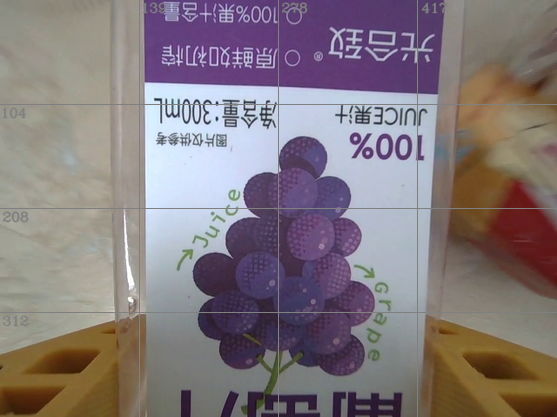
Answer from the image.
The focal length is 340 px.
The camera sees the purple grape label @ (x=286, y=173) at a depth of 0.061 metres.
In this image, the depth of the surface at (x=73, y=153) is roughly 0.190 metres.
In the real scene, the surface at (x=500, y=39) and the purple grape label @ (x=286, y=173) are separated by 0.182 metres, point to point.
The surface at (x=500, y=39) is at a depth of 0.176 metres.
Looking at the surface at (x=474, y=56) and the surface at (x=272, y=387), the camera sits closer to the surface at (x=272, y=387).
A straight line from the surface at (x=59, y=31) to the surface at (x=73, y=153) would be 0.072 metres long.
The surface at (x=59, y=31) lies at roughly 0.195 metres from the camera.
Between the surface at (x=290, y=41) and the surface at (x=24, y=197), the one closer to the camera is the surface at (x=290, y=41).
